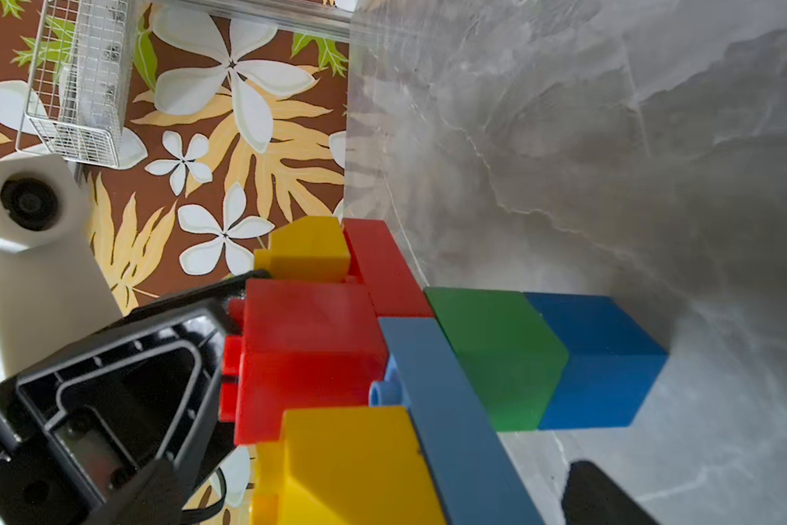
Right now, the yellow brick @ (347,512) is 1.5 cm from the gripper tips.
